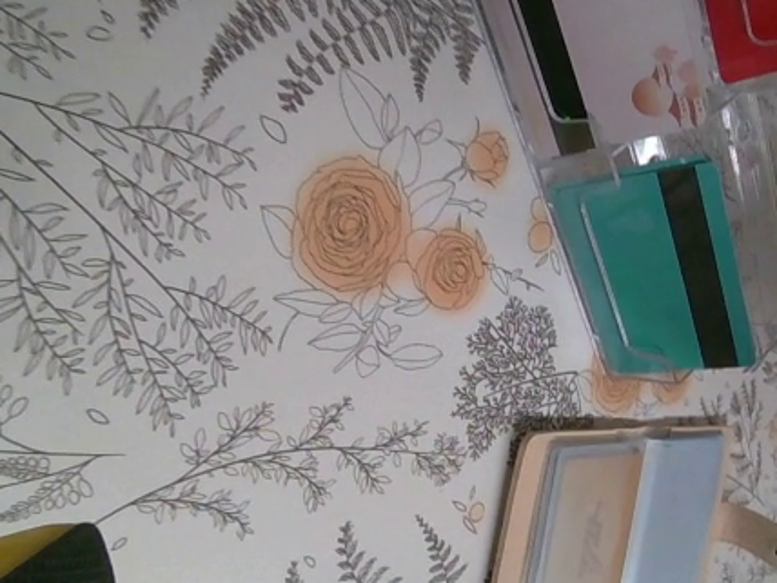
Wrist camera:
Input: Should the robot shift its gripper right or left to make more space between the gripper and the teal card?
Output: Left
Input: Moving 80 mm along the pointing direction, do the gripper's fingertips overshoot the teal card? Reply YES or NO.
Output: NO
